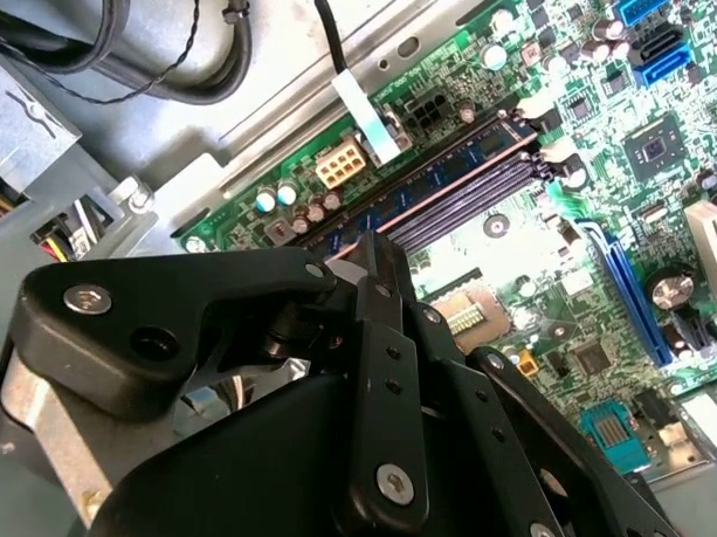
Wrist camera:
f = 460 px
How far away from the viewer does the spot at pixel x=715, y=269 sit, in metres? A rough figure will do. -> 0.21 m
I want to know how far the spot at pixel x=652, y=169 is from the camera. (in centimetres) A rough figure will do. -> 20 cm
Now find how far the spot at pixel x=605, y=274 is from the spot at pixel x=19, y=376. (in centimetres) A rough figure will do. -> 24 cm
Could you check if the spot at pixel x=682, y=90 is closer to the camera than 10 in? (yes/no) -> Yes
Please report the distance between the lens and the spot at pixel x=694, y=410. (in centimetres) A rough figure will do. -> 26 cm
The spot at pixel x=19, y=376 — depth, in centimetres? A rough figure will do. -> 7 cm
